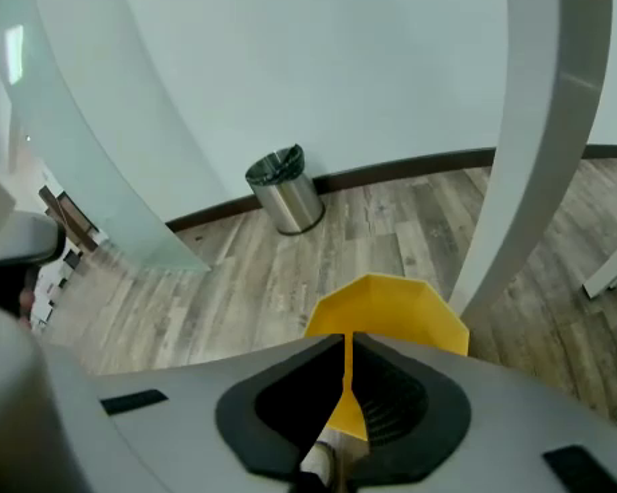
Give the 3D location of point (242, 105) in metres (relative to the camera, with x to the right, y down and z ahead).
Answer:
(-0.294, -0.567, 0.724)

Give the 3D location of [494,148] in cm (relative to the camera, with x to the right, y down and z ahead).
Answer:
(82.6, -45.1, 61.2)

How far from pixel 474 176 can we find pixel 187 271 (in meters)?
1.475

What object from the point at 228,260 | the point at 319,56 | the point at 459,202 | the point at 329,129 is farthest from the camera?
the point at 228,260

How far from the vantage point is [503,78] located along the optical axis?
39.5 cm

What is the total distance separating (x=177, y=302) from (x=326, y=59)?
1176mm

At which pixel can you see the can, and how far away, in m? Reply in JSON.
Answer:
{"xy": [386, 303], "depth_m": 0.326}

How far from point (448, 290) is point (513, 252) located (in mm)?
396

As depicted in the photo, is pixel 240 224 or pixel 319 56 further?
pixel 240 224

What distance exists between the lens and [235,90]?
2.234 feet

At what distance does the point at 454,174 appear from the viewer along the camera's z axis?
734mm

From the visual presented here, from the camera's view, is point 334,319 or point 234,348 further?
point 234,348

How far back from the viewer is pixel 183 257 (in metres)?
0.910

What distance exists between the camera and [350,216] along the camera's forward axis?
32.02 inches

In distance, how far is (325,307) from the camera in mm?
312

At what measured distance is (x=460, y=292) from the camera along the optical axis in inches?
10.43

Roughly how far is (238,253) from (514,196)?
3.177ft

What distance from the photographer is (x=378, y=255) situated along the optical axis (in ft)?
2.111
